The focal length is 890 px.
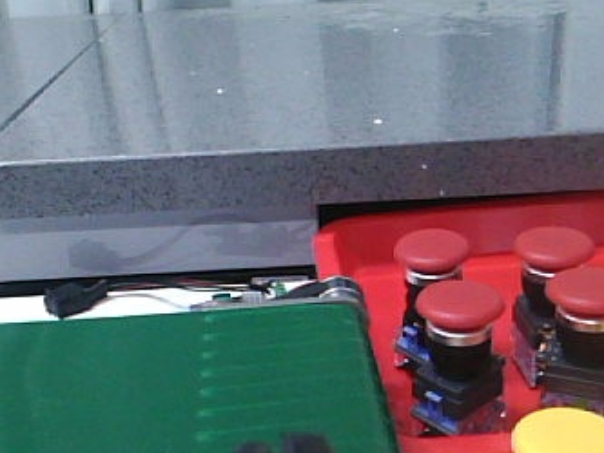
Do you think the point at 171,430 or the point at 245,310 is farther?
the point at 245,310

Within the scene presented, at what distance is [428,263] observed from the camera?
0.436 metres

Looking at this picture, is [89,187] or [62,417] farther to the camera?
[89,187]

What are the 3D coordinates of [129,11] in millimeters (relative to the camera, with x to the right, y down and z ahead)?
(-226, -281, 1179)

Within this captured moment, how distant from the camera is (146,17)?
1.062 meters

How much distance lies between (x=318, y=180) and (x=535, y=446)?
0.968 feet

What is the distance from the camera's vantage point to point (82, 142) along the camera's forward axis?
1.946 ft

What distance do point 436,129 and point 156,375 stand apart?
0.948ft

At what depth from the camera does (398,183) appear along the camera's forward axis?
569 mm

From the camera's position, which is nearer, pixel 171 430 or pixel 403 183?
pixel 171 430

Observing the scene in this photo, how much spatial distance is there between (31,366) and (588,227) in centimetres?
37.2

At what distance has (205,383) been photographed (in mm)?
359

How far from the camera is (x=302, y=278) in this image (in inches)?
23.80

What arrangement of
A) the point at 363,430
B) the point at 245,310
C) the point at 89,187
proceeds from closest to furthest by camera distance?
the point at 363,430 → the point at 245,310 → the point at 89,187

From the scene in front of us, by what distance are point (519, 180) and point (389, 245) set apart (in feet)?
0.302

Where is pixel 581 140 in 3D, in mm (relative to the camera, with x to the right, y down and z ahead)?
(171, -52, 560)

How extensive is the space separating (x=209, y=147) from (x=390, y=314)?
0.157 metres

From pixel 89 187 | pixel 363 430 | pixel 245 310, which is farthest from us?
pixel 89 187

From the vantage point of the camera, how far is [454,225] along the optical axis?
1.930ft

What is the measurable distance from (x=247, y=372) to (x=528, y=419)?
11.4 centimetres

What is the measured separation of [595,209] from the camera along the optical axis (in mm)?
582

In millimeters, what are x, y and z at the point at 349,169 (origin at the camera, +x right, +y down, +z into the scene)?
(30, -36, 564)

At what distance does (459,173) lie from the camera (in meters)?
0.567
